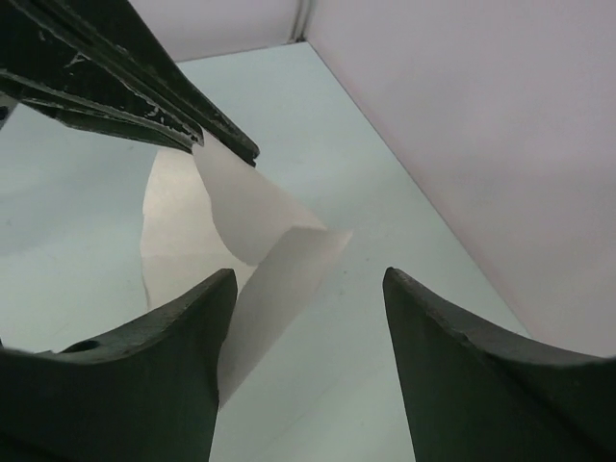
Find how much deeper the spot at (483,205) is than the spot at (444,410) in this image. (Unit: centimetres) Round it. -> 56
Find how much deeper the spot at (403,226) is than the spot at (151,85) in this image. (Unit: centimetres) Round it. -> 57
Find how much deeper the spot at (441,163) is than the spot at (262,423) in this image. (Unit: centimetres) Round it. -> 20
Find the distance between the spot at (433,109) and the camera. (Unit: centimetres) Round it. -> 66
